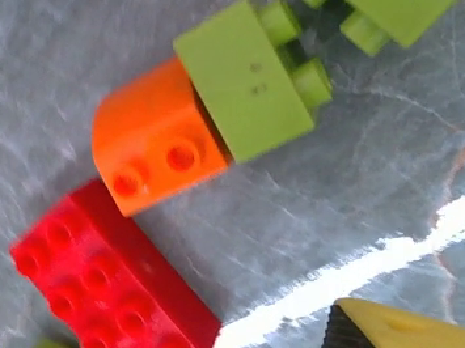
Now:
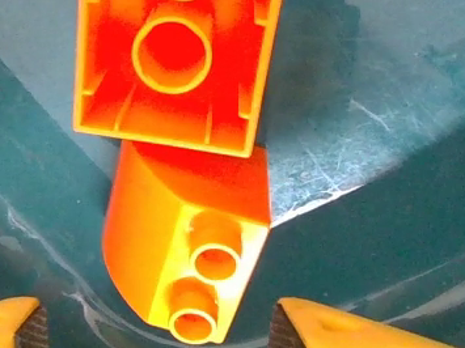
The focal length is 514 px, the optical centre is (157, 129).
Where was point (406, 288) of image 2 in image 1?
out of view
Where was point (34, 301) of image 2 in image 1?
on the gripper
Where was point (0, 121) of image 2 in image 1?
out of view
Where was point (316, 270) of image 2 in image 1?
out of view
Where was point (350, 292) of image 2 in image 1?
out of view
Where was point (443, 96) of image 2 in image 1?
out of view
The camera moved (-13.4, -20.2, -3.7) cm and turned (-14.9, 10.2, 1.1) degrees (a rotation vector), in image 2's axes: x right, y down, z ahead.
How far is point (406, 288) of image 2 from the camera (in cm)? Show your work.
In image 1: out of view, so can't triangulate
Depth by eye ≈ 12.4 cm
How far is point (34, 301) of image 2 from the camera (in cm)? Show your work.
In image 1: it moves with the camera, so can't triangulate
Depth by eye ≈ 8.6 cm
